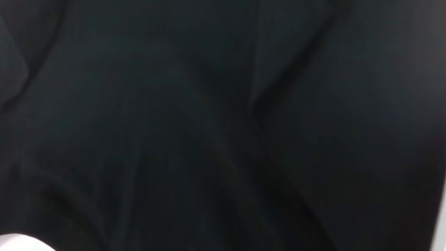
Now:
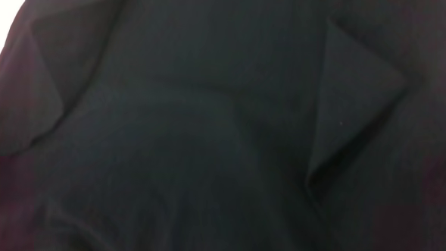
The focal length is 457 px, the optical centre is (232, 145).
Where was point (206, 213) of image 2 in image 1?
[163, 153]
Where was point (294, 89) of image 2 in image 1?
[237, 27]
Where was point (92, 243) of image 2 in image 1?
[64, 193]
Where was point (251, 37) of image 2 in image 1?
out of view
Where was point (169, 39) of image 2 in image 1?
out of view
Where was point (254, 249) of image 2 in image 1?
[207, 181]
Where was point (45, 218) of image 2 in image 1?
[20, 176]
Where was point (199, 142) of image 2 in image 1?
[154, 88]
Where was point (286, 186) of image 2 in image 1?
[233, 120]
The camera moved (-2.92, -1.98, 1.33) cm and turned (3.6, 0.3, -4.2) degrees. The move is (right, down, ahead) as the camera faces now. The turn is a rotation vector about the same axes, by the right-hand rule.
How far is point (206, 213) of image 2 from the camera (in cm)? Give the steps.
In image 1: (163, 153)
Lens distortion: small
With the camera's turn undone = (163, 153) rotated by (-3.6, -0.3, 4.2) degrees = (159, 177)
Disparity in x = 159 − 206 = -47 px
Pixels from centre = 159 − 232 = -73 px
Depth = (focal length × move right − pixels from centre × move ahead) ÷ disparity = (457 × (-2.92) − (-73) × 1.33) ÷ (-47) = (-1334.44 − (-97.09)) ÷ (-47) = -1237.35 ÷ (-47) = 26.3 cm
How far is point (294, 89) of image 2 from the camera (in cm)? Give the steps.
In image 1: (237, 27)
Lens distortion: small
With the camera's turn undone = (237, 27) rotated by (-3.6, -0.3, 4.2) degrees = (242, 58)
Disparity in x = 242 − 294 = -52 px
Pixels from centre = 242 − 232 = 10 px
Depth = (focal length × move right − pixels from centre × move ahead) ÷ disparity = (457 × (-2.92) − 10 × 1.33) ÷ (-52) = (-1334.44 − 13.3) ÷ (-52) = -1347.74 ÷ (-52) = 25.9 cm
